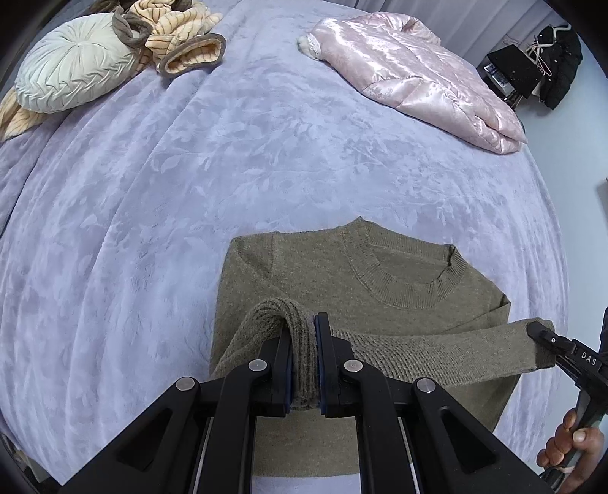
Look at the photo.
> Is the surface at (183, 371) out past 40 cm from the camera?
no
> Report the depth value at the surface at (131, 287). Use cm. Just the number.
20.3
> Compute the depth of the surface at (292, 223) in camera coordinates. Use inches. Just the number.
10.2
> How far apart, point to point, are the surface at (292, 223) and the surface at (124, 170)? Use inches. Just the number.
10.0
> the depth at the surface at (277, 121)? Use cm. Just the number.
29.6
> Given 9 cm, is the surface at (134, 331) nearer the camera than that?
no
